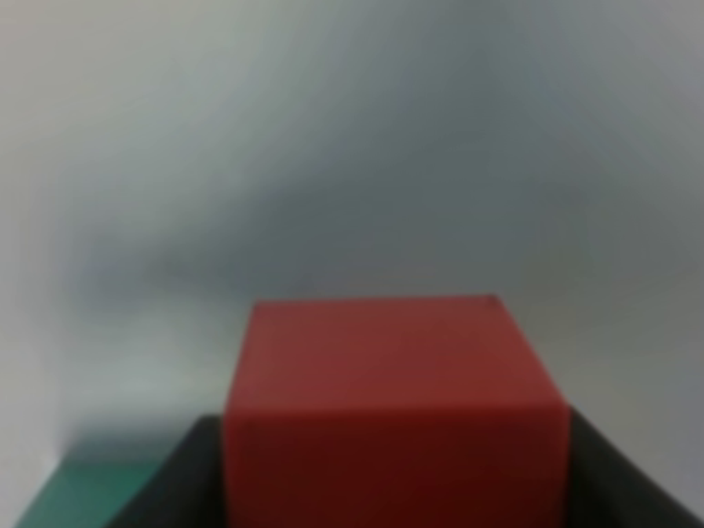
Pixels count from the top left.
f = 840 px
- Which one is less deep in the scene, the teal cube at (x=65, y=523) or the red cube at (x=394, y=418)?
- The red cube.
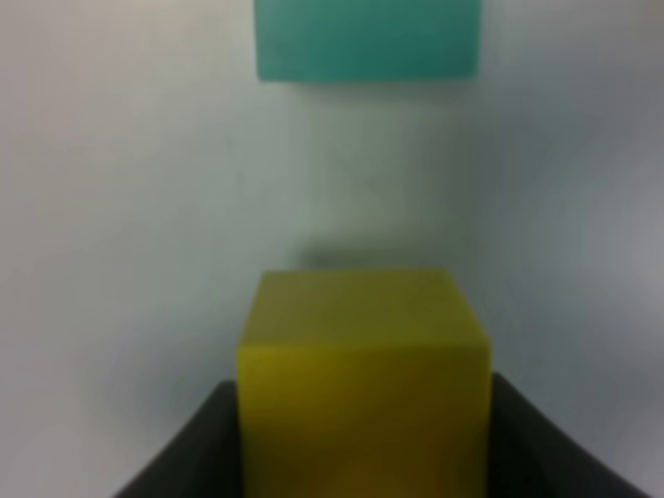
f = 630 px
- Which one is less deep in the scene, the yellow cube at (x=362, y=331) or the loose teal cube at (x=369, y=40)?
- The yellow cube.
